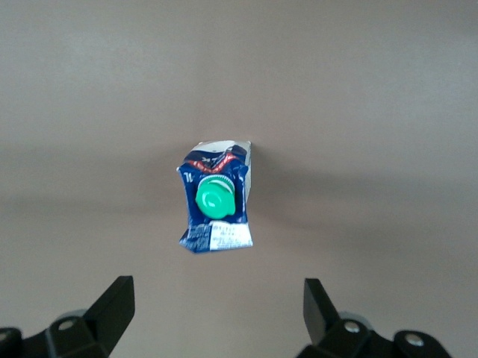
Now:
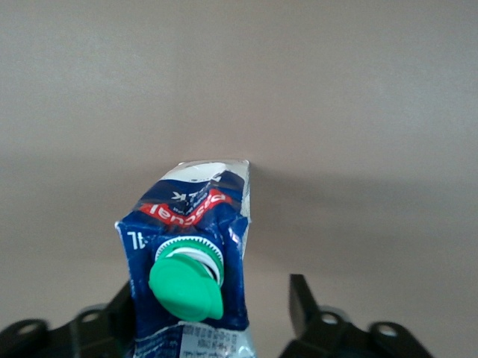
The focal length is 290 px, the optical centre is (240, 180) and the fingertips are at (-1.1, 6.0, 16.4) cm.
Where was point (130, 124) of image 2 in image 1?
[163, 113]
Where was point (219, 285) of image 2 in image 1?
[233, 198]
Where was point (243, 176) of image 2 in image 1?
[246, 149]
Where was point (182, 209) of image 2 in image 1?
[209, 166]
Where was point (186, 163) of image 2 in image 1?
[205, 142]
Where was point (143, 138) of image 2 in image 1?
[173, 123]
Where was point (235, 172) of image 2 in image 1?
[241, 146]
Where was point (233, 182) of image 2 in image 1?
[240, 151]
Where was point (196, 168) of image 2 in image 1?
[214, 143]
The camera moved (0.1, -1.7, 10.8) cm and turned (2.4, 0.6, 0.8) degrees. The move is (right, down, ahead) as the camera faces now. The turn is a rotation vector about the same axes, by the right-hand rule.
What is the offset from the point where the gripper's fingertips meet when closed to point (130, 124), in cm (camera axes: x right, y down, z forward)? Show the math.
Match in image 1: (163, 113)
Lens distortion: small
With the camera's turn undone = (163, 113) rotated by (-2.4, -0.6, -0.8) degrees = (160, 127)
Disparity in x = 160 − 130 = 30 px
Pixels from centre = 160 − 240 = -80 px
Depth = (focal length × move right − pixels from centre × move ahead) / disparity = (290 × 0.1 − (-80) × 10.8) / 30 = (29 − (-864)) / 30 = 893 / 30 = 29.8 cm
Right of the camera = (x − centre x) × depth / focal length = (130 − 240) × 29.8 / 290 = -11.3 cm
Down from the camera = (y − centre y) × depth / focal length = (124 − 180) × 29.8 / 290 = -5.8 cm
Offset = (right, down, depth) − fingertips = (-11.3, -5.8, 29.8) − (-1.1, 6.0, 16.4) = (-10.2, -11.8, 13.4) cm
Between the fingers? no
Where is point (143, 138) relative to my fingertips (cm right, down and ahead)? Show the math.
Match in image 1: (173, 123)
Lens distortion: small
With the camera's turn undone = (173, 123) rotated by (-2.4, -0.6, -0.8) degrees = (170, 136)
Disparity in x = 170 − 143 = 27 px
Pixels from centre = 170 − 240 = -70 px
Depth = (focal length × move right − pixels from centre × move ahead) / disparity = (290 × 0.1 − (-70) × 10.8) / 27 = (29 − (-756)) / 27 = 785 / 27 = 29.1 cm
Right of the camera = (x − centre x) × depth / focal length = (143 − 240) × 29.1 / 290 = -9.7 cm
Down from the camera = (y − centre y) × depth / focal length = (138 − 180) × 29.1 / 290 = -4.2 cm
Offset = (right, down, depth) − fingertips = (-9.7, -4.2, 29.1) − (-1.1, 6.0, 16.4) = (-8.6, -10.2, 12.7) cm
Between the fingers? no
